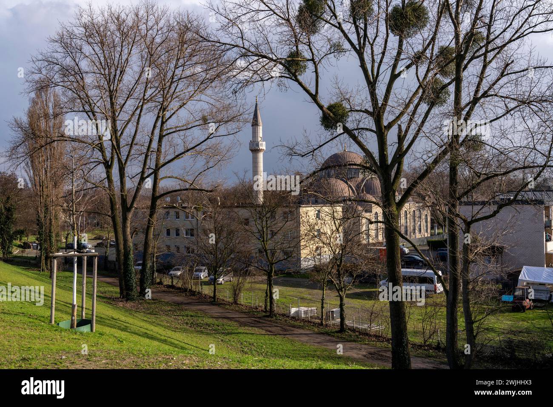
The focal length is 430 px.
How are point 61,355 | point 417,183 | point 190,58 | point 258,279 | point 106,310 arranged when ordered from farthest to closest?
1. point 258,279
2. point 190,58
3. point 106,310
4. point 417,183
5. point 61,355

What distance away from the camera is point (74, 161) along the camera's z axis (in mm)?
17938

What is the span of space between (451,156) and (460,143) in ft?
1.16

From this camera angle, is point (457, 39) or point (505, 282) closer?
point (457, 39)

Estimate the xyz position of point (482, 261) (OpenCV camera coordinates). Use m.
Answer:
(5.35, 1.51, 11.09)

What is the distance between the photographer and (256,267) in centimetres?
2400

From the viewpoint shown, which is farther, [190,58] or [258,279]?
[258,279]

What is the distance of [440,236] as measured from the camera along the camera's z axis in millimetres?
62531

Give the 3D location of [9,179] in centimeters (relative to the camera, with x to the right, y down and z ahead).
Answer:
(-2800, -248, 4475)

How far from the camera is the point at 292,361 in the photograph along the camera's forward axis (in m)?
10.8

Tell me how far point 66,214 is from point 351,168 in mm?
18848

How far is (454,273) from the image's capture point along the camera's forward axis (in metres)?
10.5

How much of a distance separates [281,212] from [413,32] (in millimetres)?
17068

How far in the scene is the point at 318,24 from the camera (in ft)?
33.3

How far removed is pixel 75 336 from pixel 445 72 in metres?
10.8

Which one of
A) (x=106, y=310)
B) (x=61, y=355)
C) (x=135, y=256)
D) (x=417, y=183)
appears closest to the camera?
(x=61, y=355)

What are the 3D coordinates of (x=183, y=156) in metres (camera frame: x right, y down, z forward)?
(-4.72, -2.35, 21.53)

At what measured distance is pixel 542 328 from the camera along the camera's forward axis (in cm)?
2023

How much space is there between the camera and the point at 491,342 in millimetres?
19047

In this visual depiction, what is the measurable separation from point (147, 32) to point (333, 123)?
1344 centimetres

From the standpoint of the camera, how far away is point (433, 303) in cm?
1992

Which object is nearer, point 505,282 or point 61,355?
point 61,355

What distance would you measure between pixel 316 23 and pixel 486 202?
565cm
